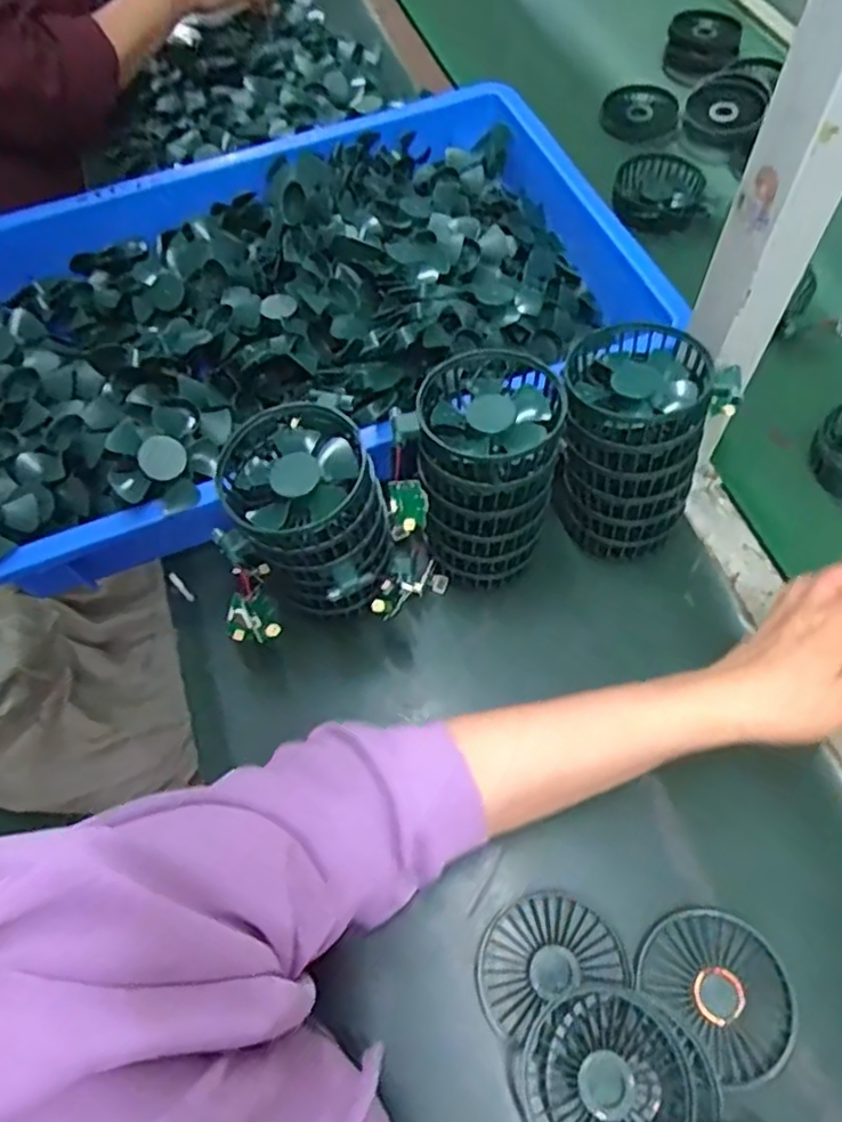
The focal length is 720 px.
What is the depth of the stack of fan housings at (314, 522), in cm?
47.6
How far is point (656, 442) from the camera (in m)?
0.46
